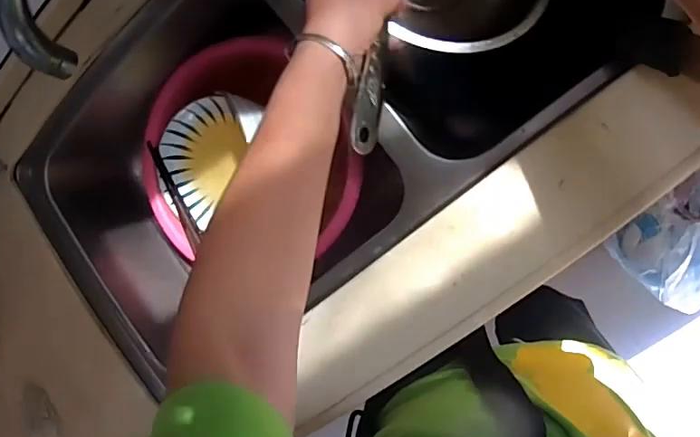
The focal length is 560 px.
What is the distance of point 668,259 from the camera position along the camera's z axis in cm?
85.6

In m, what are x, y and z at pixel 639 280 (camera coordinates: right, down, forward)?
(0.511, 0.103, 0.890)

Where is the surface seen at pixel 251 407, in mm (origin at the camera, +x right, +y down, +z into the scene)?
(-45, 84, 237)

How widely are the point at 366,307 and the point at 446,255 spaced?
0.085 metres

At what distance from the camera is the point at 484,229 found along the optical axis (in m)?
0.468

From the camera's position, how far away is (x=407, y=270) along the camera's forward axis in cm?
48.9

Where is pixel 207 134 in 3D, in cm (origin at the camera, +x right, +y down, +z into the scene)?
(-18.8, -11.2, 71.6)

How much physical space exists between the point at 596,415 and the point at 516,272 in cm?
14.0

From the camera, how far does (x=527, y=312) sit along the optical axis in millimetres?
935

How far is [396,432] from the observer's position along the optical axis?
1.470ft

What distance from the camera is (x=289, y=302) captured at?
12.10 inches

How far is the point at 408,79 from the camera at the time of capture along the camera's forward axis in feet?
2.121

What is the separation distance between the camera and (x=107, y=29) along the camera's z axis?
54.7 centimetres

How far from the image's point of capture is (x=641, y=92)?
416mm

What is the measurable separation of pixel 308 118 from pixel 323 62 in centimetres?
4.5
